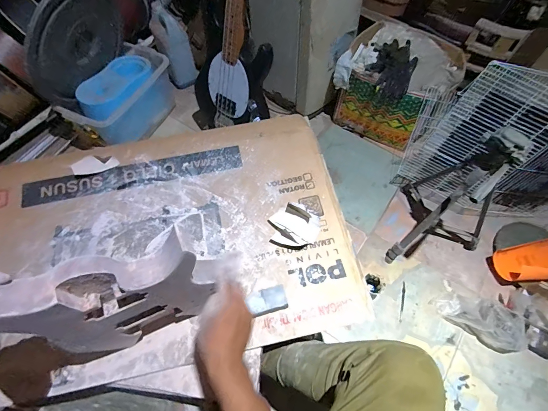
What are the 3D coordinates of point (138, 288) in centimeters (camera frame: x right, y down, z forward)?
(-17.6, 10.8, 41.7)

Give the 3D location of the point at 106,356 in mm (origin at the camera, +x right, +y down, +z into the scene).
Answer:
(-316, 286, 606)

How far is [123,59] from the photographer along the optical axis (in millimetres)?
1291

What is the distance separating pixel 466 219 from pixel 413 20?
82.0cm

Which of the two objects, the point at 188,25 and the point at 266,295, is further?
the point at 188,25

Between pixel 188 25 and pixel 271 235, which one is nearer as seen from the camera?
pixel 271 235

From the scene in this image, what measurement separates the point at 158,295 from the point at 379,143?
1.167 m

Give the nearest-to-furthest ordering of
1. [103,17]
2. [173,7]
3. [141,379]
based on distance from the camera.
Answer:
[141,379]
[103,17]
[173,7]

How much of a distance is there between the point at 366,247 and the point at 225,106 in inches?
28.31

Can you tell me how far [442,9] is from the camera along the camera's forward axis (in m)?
1.209

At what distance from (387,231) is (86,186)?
0.956 m

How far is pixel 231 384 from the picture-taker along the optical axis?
0.410 metres

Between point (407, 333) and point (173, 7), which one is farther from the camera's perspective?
point (173, 7)

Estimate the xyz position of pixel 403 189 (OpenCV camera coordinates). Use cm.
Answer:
(50.6, -6.4, 125.0)

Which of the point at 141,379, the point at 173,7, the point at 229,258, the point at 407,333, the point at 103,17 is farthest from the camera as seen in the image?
the point at 173,7

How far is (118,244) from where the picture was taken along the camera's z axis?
27.53 inches

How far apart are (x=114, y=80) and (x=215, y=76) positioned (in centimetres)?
42.1

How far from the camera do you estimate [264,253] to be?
27.02 inches

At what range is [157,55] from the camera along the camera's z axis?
1.267 meters

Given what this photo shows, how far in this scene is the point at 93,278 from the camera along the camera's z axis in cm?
38.7

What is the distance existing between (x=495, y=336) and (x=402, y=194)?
0.553 metres

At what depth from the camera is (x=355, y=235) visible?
1185 millimetres

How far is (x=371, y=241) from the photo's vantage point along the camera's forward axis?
116.4 cm
